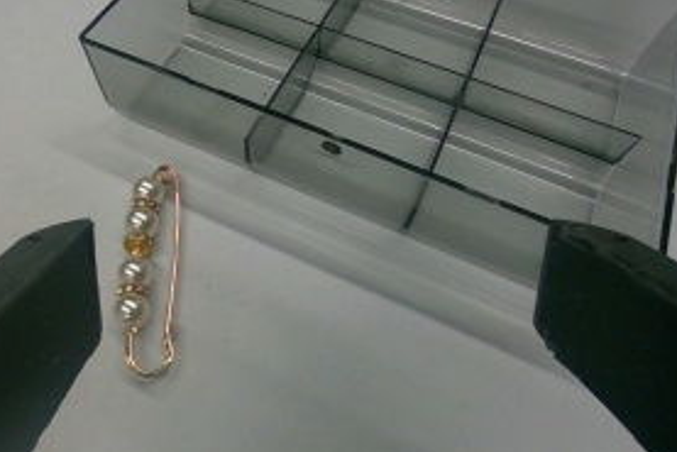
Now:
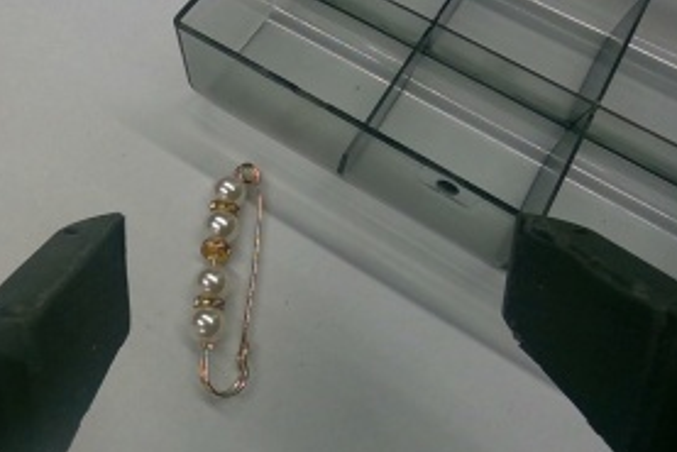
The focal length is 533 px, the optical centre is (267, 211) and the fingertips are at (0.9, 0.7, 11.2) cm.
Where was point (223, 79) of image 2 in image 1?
[143, 96]
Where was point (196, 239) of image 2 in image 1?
[120, 236]
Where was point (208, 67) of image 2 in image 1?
[123, 80]
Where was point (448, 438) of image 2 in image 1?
[373, 394]
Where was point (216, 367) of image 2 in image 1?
[141, 350]
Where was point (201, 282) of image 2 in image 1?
[124, 272]
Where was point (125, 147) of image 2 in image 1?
[52, 166]
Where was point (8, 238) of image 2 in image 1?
out of view
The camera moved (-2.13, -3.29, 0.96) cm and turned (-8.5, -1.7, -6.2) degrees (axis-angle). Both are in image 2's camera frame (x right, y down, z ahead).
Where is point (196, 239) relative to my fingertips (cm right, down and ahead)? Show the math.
Match in image 1: (120, 236)
Lens distortion: small
Corrected for the turn = (120, 236) rotated by (8.5, 1.7, 6.2) degrees = (138, 142)
Parallax in y = 142 − 239 = -97 px
Pixels from centre = 142 − 211 = -69 px
Depth = (focal length × move down − pixels from centre × move ahead) / parallax = (533 × (-3.29) − (-69) × 0.96) / (-97) = (-1753.57 − (-66.24)) / (-97) = -1687.33 / (-97) = 17.4 cm
Right of the camera = (x − centre x) × depth / focal length = (196 − 267) × 17.4 / 533 = -2.3 cm
Down from the camera = (y − centre y) × depth / focal length = (239 − 211) × 17.4 / 533 = 0.9 cm
Offset = (right, down, depth) − fingertips = (-2.3, 0.9, 17.4) − (0.9, 0.7, 11.2) = (-3.2, 0.2, 6.2) cm
Would the fingertips close on that exact spot? no
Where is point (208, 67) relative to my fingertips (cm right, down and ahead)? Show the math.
Match in image 1: (123, 80)
Lens distortion: small
Corrected for the turn = (123, 80) rotated by (8.5, 1.7, 6.2) degrees = (153, -21)
Parallax in y = -21 − 67 = -88 px
Pixels from centre = -21 − 211 = -232 px
Depth = (focal length × move down − pixels from centre × move ahead) / parallax = (533 × (-3.29) − (-232) × 0.96) / (-88) = (-1753.57 − (-222.72)) / (-88) = -1530.85 / (-88) = 17.4 cm
Right of the camera = (x − centre x) × depth / focal length = (208 − 267) × 17.4 / 533 = -1.9 cm
Down from the camera = (y − centre y) × depth / focal length = (67 − 211) × 17.4 / 533 = -4.7 cm
Offset = (right, down, depth) − fingertips = (-1.9, -4.7, 17.4) − (0.9, 0.7, 11.2) = (-2.8, -5.4, 6.2) cm
Would the fingertips close on that exact spot? no
